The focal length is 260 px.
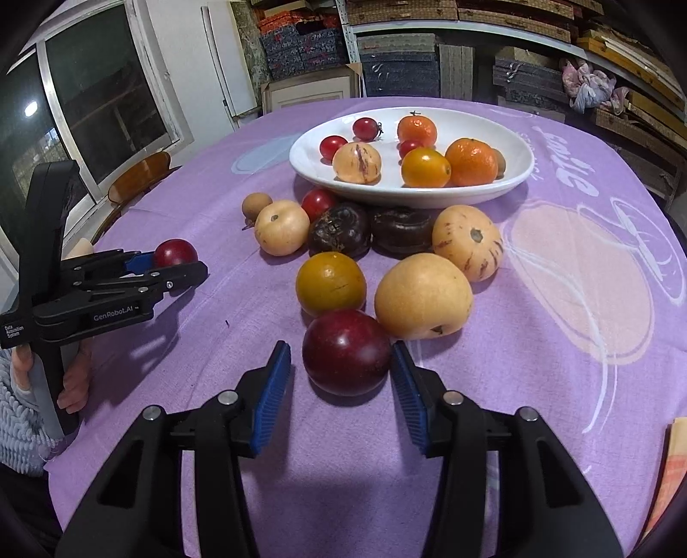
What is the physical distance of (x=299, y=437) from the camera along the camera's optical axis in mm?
113

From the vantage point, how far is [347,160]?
0.697 feet

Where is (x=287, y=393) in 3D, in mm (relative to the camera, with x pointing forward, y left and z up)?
(129, 27, -58)

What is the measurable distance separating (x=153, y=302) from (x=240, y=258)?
87mm

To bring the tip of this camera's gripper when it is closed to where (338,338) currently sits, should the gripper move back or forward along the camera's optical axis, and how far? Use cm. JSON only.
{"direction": "back", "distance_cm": 2.5}

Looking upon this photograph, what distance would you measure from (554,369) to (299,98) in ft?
5.238

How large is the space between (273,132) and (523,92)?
1.147m

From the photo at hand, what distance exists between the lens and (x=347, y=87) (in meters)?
1.075

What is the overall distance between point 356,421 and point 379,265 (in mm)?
99

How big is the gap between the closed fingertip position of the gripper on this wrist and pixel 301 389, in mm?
29

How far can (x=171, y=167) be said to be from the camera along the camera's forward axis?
1.077 meters

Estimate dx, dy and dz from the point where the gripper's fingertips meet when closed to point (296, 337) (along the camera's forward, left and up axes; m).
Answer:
(0.021, 0.026, 0.005)

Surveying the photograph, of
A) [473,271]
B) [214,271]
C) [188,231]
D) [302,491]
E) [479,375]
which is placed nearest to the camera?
[302,491]

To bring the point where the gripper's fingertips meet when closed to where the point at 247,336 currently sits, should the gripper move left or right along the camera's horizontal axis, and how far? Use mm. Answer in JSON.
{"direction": "left", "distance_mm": 58}

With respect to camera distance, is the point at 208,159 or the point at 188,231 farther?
the point at 208,159

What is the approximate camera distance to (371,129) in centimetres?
29.2

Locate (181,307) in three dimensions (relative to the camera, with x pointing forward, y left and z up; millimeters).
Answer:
(185, 127, -20)

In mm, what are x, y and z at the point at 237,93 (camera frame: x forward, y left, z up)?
(1201, 615, 1142)

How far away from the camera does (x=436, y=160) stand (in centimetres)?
17.7

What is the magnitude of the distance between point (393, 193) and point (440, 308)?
93mm

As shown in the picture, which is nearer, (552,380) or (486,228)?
(552,380)

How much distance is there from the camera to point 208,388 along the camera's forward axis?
0.135 meters

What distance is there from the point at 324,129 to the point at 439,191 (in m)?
0.218

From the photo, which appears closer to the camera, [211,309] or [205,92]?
[211,309]

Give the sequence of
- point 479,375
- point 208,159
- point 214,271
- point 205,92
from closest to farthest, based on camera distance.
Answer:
point 479,375 → point 214,271 → point 208,159 → point 205,92

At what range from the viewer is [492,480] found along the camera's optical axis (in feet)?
0.255

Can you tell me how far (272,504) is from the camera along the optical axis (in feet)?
0.295
